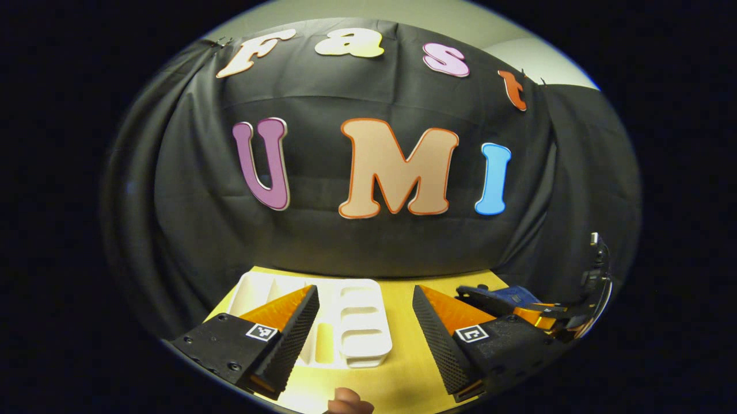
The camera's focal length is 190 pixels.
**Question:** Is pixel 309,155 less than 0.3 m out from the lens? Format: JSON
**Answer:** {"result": false}

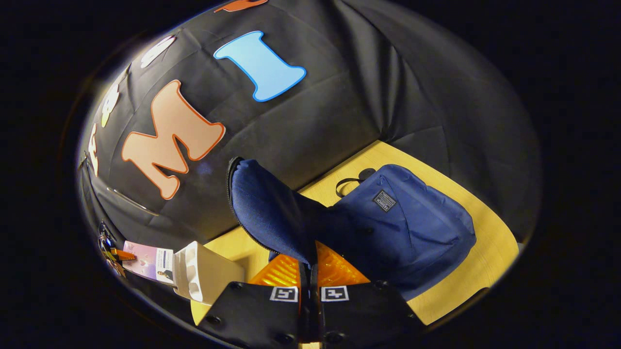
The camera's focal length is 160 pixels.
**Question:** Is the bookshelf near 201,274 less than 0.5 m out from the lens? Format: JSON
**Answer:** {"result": true}

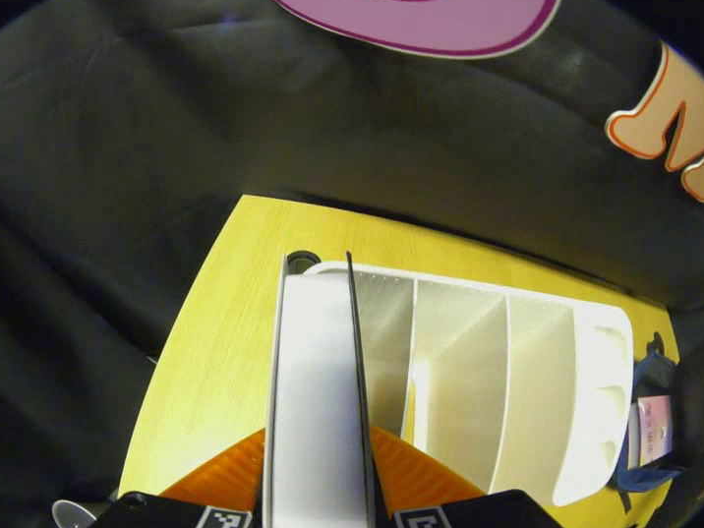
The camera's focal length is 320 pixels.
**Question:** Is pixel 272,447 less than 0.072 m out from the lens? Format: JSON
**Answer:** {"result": false}

